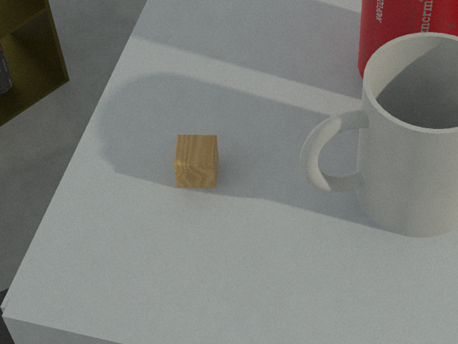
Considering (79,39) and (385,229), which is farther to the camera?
(79,39)

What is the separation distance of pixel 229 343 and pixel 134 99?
7.56 inches

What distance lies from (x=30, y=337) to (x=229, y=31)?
10.02 inches

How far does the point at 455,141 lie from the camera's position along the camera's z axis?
19.44 inches

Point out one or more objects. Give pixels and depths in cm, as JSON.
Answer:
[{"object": "block", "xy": [196, 161], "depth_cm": 57.4}]

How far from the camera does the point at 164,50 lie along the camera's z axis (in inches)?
26.27

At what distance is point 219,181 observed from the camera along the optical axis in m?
0.594

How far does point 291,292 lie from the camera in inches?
21.37

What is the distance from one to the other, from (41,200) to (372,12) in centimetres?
163.3

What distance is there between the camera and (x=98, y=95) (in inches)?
91.03

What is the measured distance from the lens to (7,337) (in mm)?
1064

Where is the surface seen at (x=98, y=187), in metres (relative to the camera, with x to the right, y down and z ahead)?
(-0.080, 0.009, 0.597)

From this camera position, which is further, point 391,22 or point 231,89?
point 231,89

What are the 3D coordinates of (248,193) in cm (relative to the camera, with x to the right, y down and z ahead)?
(1.2, 1.3, 58.7)

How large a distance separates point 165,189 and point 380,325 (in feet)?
0.512

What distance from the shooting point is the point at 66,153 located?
220.6 cm

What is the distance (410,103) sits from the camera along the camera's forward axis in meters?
0.574
